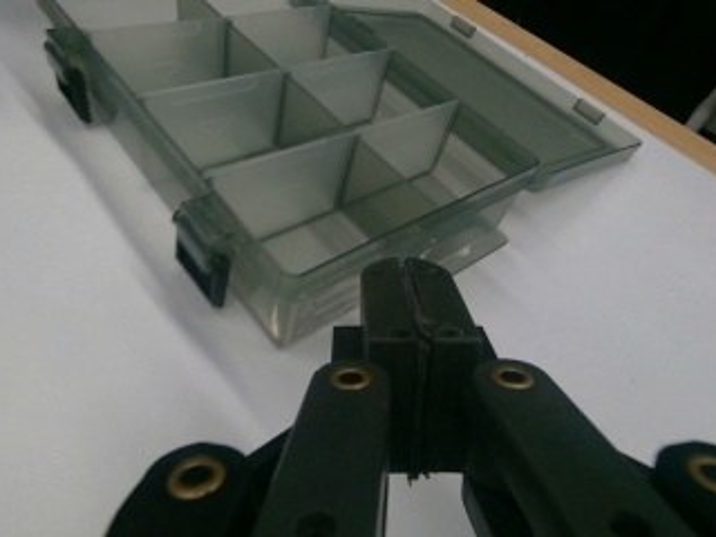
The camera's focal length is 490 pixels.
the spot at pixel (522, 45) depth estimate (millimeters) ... 444
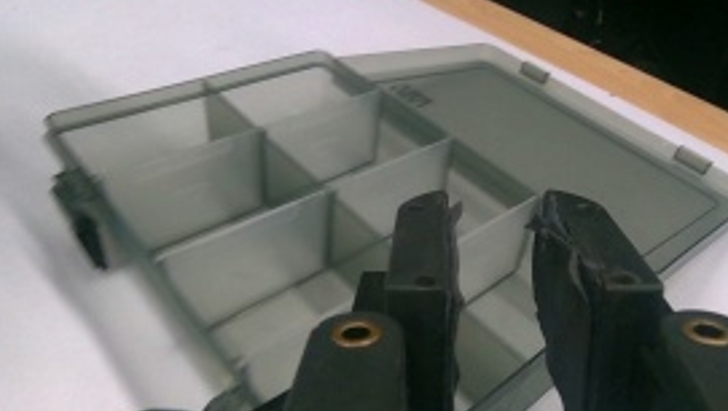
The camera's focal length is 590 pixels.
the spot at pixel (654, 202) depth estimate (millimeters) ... 285
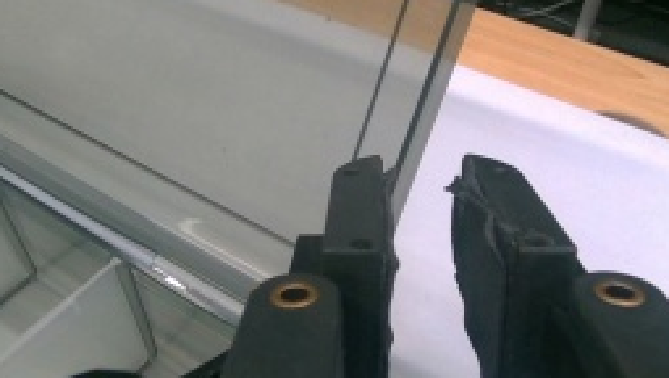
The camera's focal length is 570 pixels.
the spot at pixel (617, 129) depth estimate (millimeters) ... 235
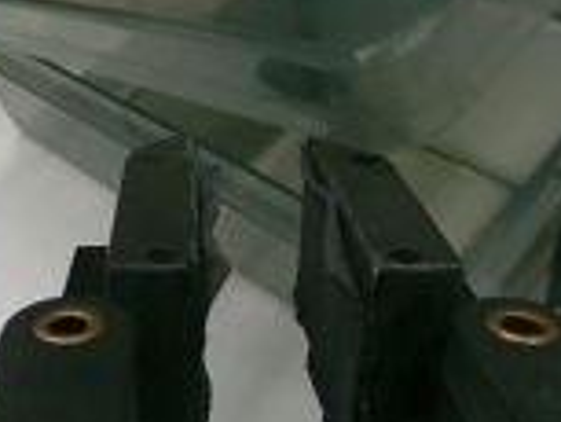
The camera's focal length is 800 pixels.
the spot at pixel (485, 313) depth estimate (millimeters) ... 80
